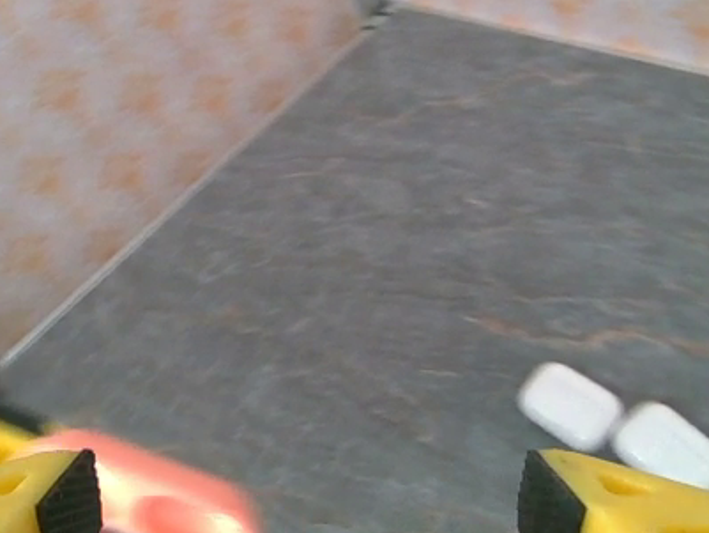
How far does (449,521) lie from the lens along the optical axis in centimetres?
46.3

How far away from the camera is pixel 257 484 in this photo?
52.3cm

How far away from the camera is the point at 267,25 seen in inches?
33.00

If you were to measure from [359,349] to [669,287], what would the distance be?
234 mm

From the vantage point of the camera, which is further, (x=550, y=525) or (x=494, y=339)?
(x=494, y=339)

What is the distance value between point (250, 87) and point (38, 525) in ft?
2.730

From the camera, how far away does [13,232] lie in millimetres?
726

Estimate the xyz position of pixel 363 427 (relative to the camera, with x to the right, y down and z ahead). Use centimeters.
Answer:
(0.6, 11.9, 52.3)

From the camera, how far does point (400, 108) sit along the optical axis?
737 millimetres

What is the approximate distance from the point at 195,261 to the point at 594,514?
65.0cm

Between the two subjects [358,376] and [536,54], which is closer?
[358,376]

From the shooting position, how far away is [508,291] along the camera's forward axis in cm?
55.4

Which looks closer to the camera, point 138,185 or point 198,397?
point 198,397

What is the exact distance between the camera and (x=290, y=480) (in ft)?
1.693

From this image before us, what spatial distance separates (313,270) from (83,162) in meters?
0.312

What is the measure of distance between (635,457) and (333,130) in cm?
45.4

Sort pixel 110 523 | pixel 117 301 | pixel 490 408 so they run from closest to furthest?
pixel 110 523 < pixel 490 408 < pixel 117 301

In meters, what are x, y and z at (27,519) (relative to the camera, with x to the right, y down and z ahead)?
(-0.034, 0.026, 0.072)

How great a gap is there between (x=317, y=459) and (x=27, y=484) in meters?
0.459

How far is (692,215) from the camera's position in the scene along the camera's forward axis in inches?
21.33

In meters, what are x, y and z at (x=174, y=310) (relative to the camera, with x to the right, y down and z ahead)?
(-0.175, 0.042, 0.663)

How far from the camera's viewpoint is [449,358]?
1.757 ft

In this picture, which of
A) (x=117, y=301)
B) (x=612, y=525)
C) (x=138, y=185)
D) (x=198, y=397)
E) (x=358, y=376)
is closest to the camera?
(x=612, y=525)
